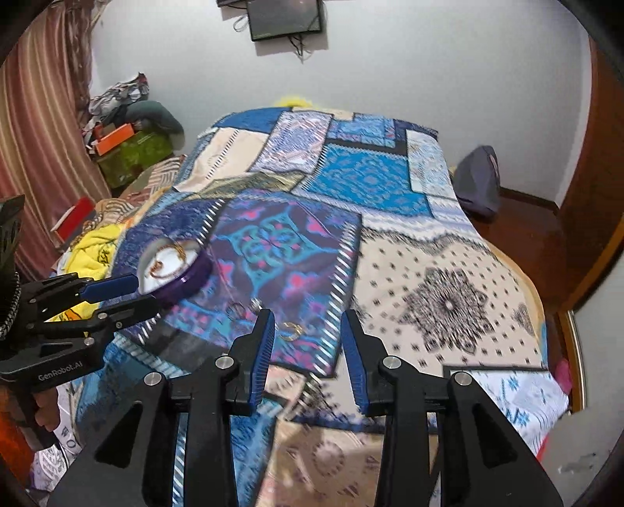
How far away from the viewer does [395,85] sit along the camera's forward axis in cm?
101.2

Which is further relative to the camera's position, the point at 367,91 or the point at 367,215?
the point at 367,91

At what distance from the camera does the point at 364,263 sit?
26.3 cm

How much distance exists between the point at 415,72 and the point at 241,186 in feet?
4.08

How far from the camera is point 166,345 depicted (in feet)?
0.72

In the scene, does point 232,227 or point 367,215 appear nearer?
point 232,227

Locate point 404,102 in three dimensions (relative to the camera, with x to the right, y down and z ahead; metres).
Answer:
(0.568, -0.882, 1.072)

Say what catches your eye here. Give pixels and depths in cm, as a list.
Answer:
- dark bag [477, 183]: 103.9 cm

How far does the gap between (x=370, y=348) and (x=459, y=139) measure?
158.7 cm

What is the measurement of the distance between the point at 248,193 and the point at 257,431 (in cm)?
33.4

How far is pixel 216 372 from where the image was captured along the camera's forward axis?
71 millimetres

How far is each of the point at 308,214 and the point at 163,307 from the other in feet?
0.74

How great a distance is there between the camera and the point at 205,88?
1.20m

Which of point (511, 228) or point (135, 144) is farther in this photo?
point (135, 144)

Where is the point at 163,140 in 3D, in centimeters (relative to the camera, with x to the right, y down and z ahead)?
(-105.4, -88.5, 143.0)

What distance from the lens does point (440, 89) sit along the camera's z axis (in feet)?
3.08

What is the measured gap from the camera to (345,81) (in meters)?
1.07

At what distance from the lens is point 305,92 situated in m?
1.17
